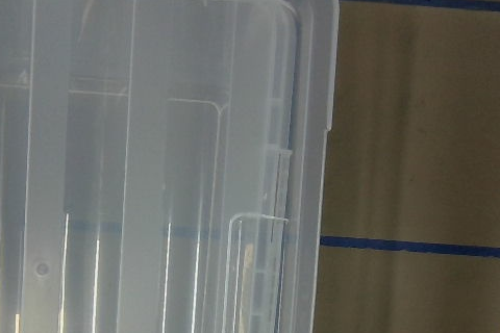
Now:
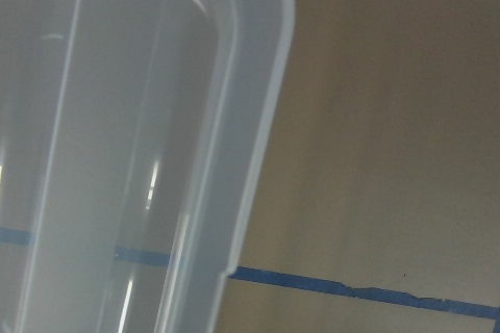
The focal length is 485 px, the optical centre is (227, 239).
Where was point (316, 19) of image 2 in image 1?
out of view
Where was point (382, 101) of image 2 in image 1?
out of view
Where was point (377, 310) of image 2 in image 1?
out of view
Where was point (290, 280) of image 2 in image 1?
out of view
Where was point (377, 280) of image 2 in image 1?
out of view
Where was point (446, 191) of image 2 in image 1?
out of view
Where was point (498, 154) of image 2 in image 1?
out of view
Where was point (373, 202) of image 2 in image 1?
out of view
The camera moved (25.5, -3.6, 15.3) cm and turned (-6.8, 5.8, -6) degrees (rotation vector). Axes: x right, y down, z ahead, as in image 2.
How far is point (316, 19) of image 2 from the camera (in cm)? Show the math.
Match in image 1: out of view, so can't triangulate
Depth by eye ≈ 33.1 cm
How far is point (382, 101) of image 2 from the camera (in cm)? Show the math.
Match in image 1: out of view, so can't triangulate
Depth by eye ≈ 34.5 cm
